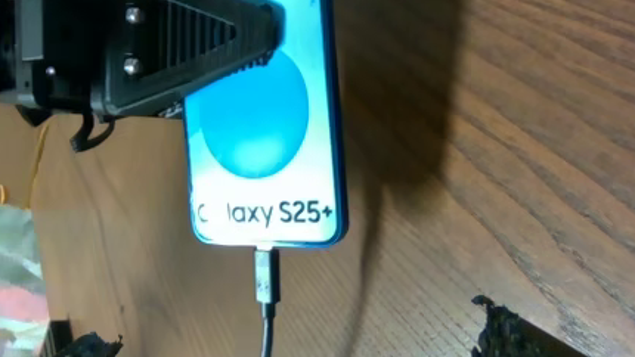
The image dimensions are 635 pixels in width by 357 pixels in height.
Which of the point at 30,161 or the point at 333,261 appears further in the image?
the point at 30,161

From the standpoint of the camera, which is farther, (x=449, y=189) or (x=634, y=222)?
(x=449, y=189)

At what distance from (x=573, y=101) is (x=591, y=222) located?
0.040 m

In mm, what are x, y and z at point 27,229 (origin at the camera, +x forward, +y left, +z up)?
(863, 552, -97)

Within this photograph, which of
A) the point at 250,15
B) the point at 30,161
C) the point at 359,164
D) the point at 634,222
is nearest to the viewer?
the point at 634,222

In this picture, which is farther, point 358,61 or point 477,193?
point 358,61

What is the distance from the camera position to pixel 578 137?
0.161m

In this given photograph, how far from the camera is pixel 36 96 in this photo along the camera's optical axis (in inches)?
7.49

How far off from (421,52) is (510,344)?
0.501ft

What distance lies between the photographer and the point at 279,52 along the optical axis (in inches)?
7.19

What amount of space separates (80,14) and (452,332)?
19.6 centimetres

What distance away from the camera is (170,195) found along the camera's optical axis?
15.02 inches

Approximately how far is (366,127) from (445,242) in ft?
0.223

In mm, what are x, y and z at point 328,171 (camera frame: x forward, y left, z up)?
(177, -4, 2)

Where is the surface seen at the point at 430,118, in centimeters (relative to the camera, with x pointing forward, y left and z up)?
(20.4, -4.6, 2.5)

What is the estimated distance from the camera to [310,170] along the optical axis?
18.1cm

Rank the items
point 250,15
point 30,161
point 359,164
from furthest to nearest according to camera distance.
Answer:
point 30,161 → point 359,164 → point 250,15

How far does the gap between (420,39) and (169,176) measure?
0.817 feet

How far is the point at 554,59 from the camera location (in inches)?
6.71

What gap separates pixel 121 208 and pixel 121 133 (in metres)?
0.083

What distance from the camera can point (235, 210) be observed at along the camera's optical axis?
0.200 m

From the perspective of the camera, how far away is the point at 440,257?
0.191 meters

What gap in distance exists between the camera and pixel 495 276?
0.174m
